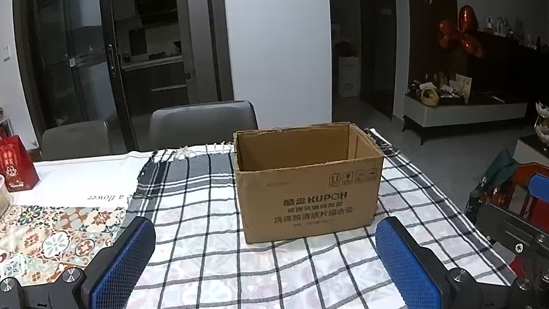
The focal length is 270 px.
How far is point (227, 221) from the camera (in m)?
0.507
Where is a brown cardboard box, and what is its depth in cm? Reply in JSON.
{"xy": [313, 179], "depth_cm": 39.3}
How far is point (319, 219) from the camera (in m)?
0.431
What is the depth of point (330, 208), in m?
0.423
